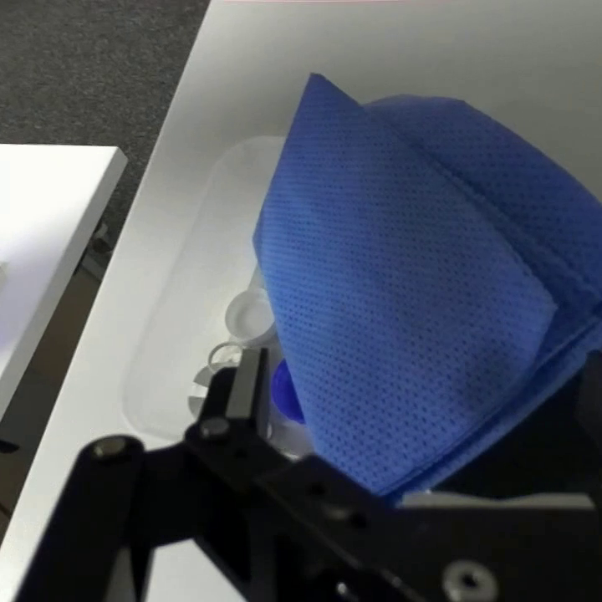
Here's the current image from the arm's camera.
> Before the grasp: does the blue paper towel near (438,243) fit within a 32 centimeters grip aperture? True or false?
true
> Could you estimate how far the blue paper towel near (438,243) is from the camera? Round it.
23 centimeters
